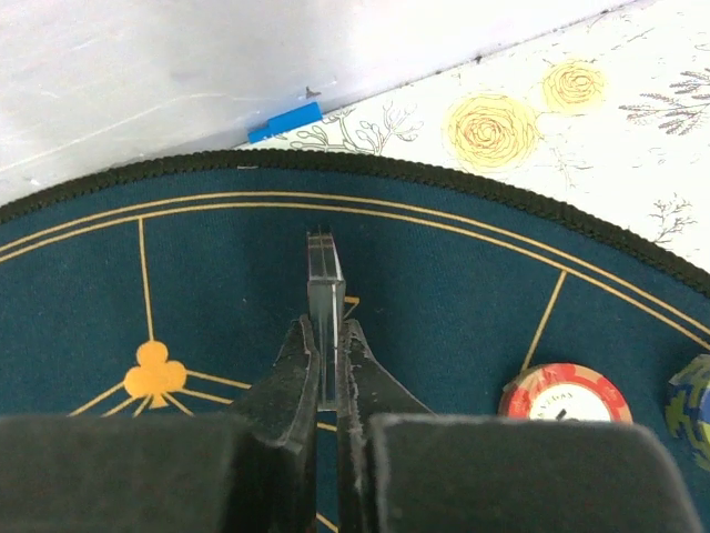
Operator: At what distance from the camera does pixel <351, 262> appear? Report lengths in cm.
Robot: 19
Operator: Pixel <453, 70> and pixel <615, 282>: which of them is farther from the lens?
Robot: pixel <453, 70>
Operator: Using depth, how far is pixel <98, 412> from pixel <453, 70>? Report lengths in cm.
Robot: 20
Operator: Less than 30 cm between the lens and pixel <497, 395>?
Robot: yes
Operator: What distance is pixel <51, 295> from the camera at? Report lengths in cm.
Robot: 19
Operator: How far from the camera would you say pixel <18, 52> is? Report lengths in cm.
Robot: 14
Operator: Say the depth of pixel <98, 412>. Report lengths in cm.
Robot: 18
